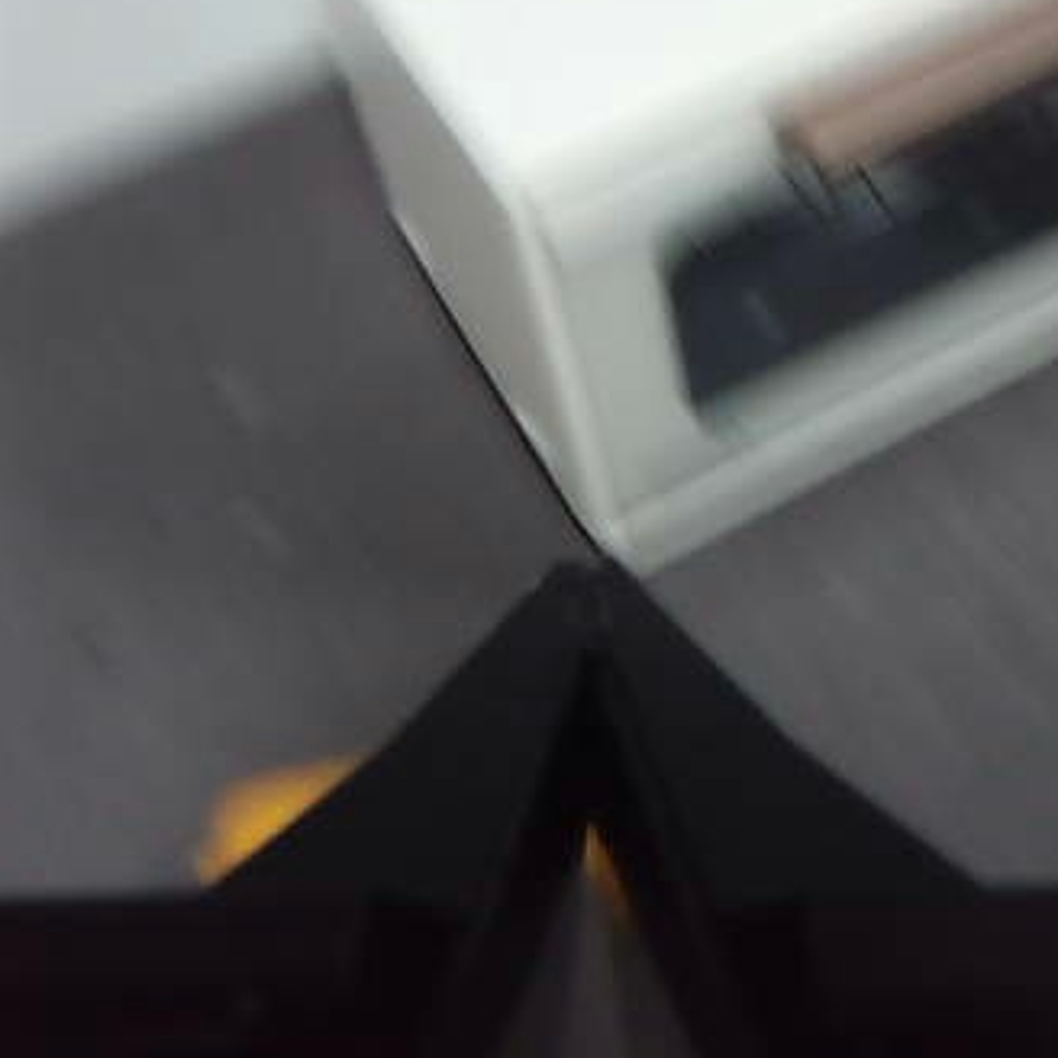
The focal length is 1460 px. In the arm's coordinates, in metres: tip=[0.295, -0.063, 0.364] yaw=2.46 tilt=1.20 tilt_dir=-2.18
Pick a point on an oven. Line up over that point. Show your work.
Oven: pixel (914, 56)
Where the gripper would land: below the picture
Error right in the picture ≈ 0.070 m
Error up in the picture ≈ 0.290 m
Picture right, in the arm's axes = (cos(yaw), sin(yaw)) = (cos(2.46), sin(2.46)) = (-0.777, 0.630)
Picture up, in the arm's axes = (-sin(yaw), cos(yaw)) = (-0.630, -0.777)
Move = error right × picture right + error up × picture up = 0.070 × (-0.777, 0.630) + 0.290 × (-0.630, -0.777) = (-0.237, -0.181) m
New position = tip + move = (0.295, -0.063) + (-0.237, -0.181) = (0.058, -0.244) m
Distance to move = √((-0.237)² + (-0.181)²) = 0.298 m
Lined up already (within 0.02 m)? 0.298 ≥ 0.02, so no
